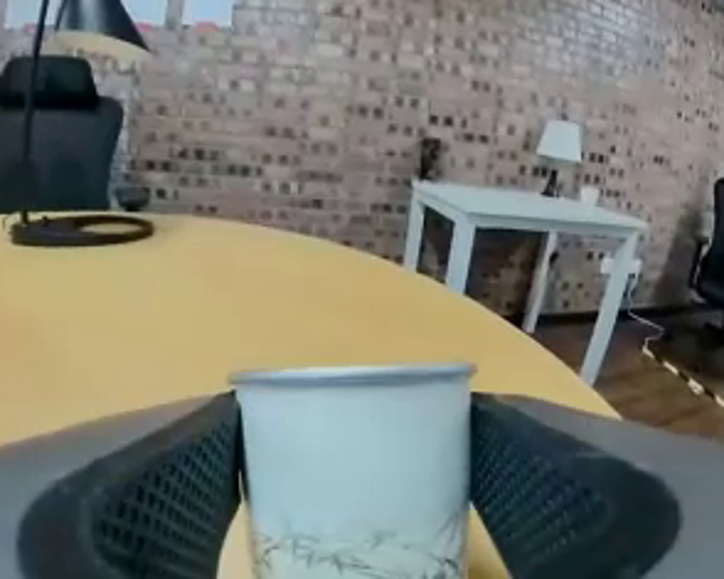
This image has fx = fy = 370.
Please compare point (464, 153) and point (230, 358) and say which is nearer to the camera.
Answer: I'd say point (230, 358).
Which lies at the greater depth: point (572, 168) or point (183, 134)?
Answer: I'd go with point (572, 168).
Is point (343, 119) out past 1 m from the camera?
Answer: Yes
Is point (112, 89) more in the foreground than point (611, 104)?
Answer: Yes
